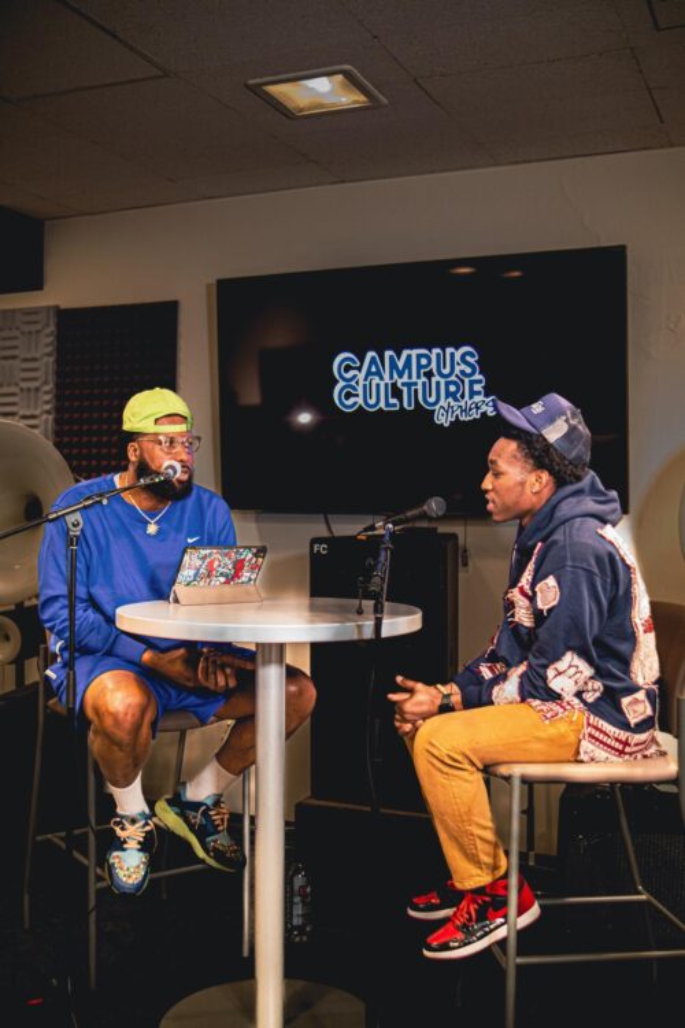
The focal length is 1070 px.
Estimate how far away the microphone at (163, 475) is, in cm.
275.6
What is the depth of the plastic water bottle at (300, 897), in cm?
317.2
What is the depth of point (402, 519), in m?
2.52
